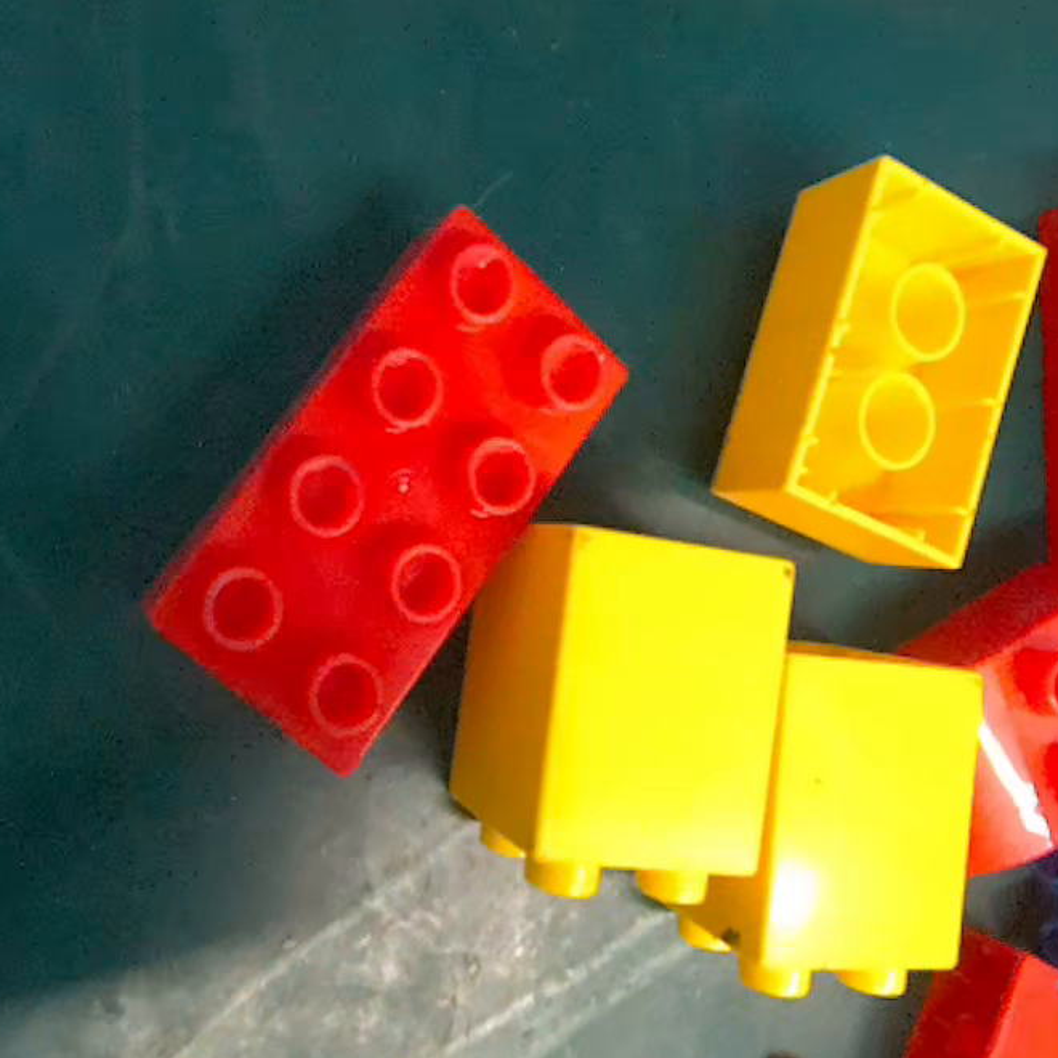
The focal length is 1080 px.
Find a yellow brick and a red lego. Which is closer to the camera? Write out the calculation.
Yellow brick: at (901, 298), depth ≈ 16.1 cm
Red lego: at (324, 579), depth ≈ 13.2 cm
Comparison: 13.2 < 16.1
Closer to the camera: red lego
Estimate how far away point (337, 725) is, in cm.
12.9
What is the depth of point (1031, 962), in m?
0.173
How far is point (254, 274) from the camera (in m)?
0.149
